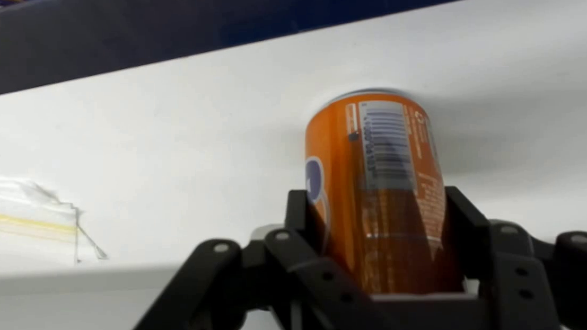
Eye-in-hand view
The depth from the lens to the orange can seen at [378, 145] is 0.144 meters.
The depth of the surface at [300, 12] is 0.145 meters.
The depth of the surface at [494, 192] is 0.236 meters.
